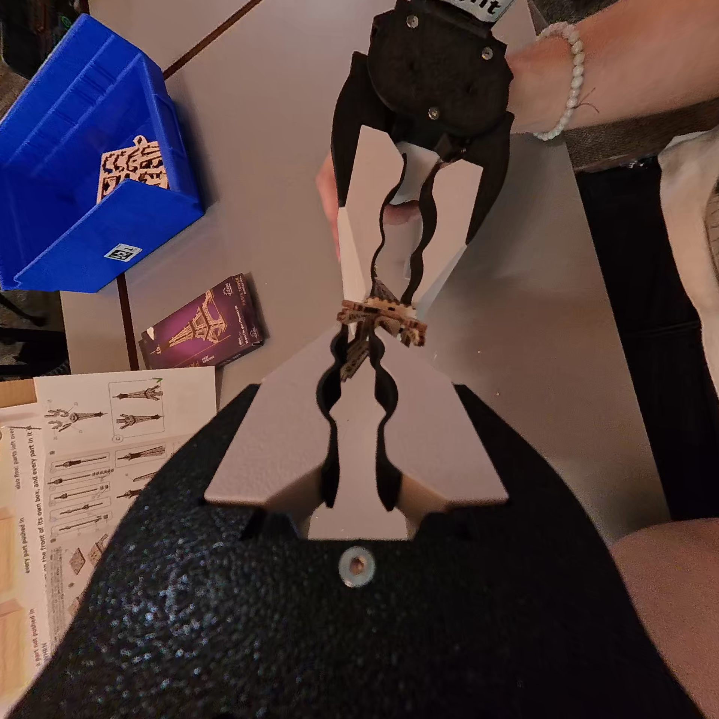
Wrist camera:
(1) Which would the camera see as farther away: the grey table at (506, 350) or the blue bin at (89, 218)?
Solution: blue bin
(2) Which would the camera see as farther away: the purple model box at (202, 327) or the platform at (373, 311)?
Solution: purple model box
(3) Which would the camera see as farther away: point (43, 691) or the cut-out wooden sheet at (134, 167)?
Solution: cut-out wooden sheet at (134, 167)
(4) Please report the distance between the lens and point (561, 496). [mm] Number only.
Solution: 65
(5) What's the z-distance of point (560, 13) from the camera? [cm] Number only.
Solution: 88.0
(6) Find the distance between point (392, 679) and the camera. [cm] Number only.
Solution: 3.9
